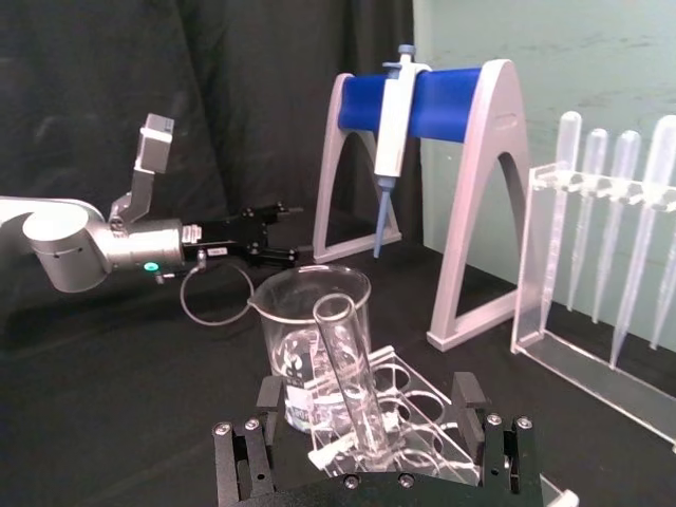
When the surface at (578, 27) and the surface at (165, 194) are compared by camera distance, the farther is the surface at (165, 194).
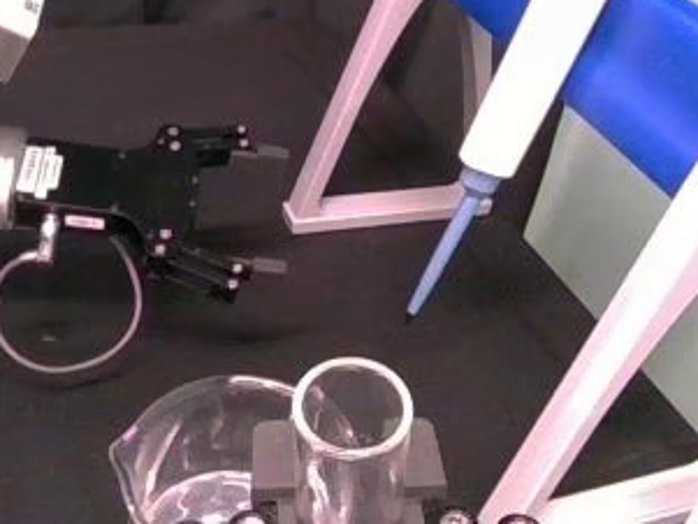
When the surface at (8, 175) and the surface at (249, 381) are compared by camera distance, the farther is the surface at (8, 175).
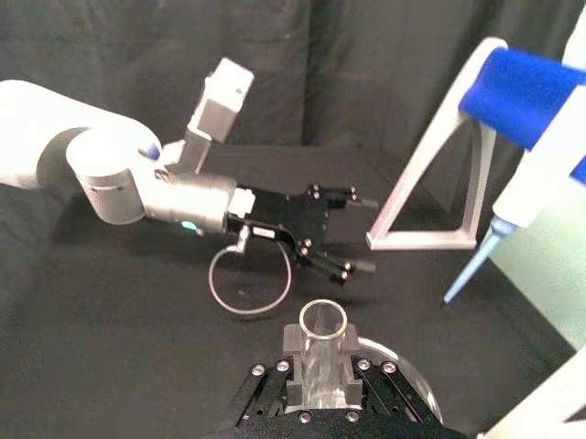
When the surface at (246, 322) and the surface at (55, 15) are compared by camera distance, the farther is the surface at (55, 15).
